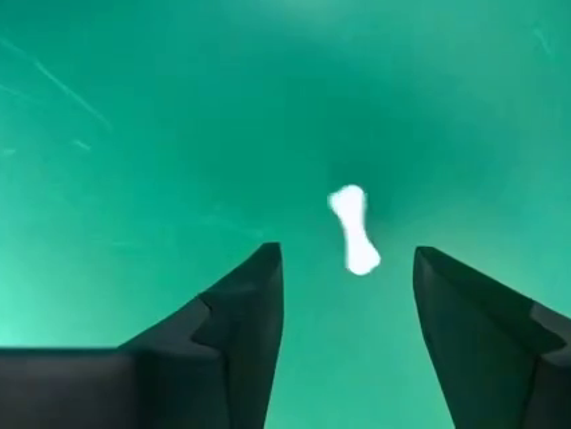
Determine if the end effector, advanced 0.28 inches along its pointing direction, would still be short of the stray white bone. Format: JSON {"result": true}
